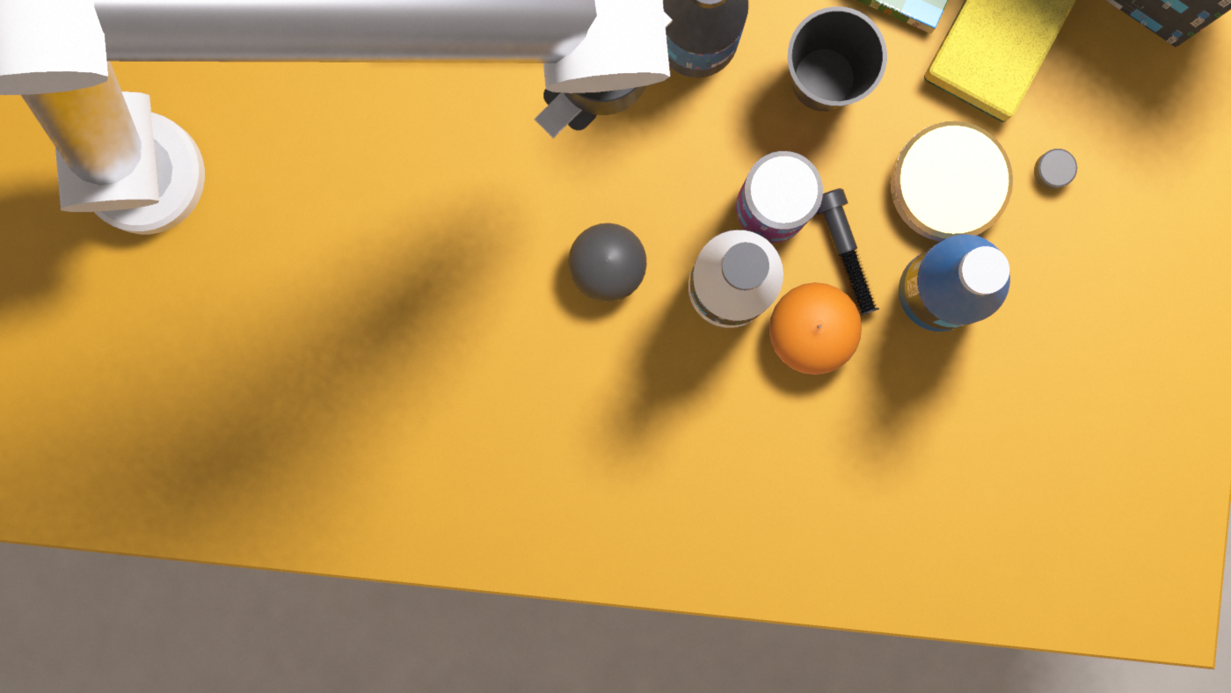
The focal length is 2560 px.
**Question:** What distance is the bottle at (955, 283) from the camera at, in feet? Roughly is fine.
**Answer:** Roughly 5 ft.

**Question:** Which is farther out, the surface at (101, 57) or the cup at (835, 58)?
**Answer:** That's the cup at (835, 58).

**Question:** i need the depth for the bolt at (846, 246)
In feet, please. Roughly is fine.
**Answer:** About 6 ft from the camera.

